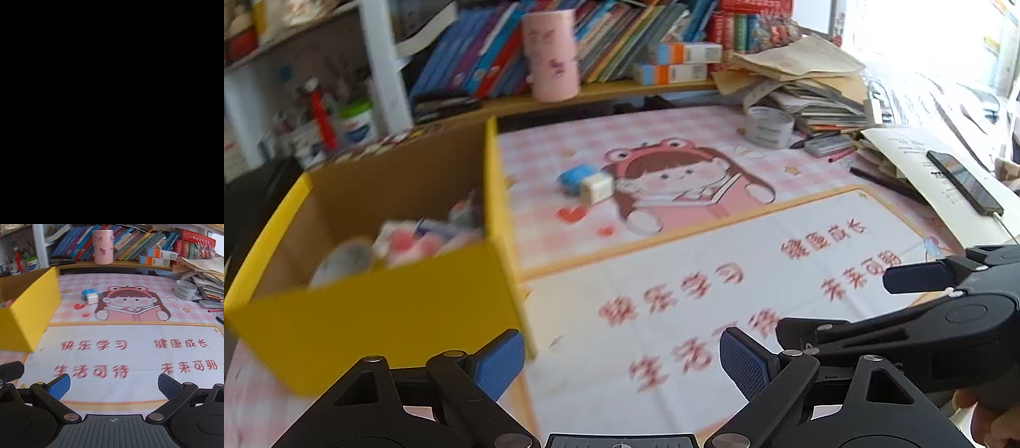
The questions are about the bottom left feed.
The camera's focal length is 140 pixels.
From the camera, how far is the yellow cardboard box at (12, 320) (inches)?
8.3 inches.

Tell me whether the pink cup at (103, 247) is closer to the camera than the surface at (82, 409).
No.

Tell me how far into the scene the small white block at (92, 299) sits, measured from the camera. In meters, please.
0.394 meters.

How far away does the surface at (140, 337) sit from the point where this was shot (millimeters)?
309 millimeters.

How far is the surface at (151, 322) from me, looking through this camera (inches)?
13.6 inches.

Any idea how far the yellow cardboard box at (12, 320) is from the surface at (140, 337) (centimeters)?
25.9 centimeters.

